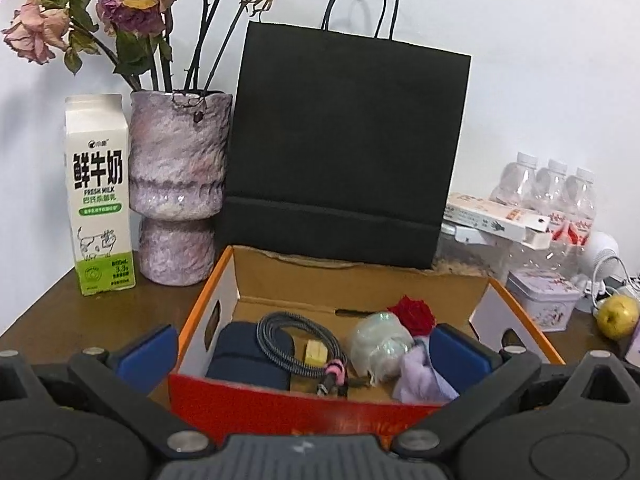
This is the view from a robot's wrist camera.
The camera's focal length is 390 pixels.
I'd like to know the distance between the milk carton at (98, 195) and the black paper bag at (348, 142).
28.5 cm
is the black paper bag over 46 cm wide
no
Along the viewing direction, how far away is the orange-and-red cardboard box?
33.4 cm
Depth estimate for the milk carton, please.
39.7 cm
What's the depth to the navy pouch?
32.5 cm
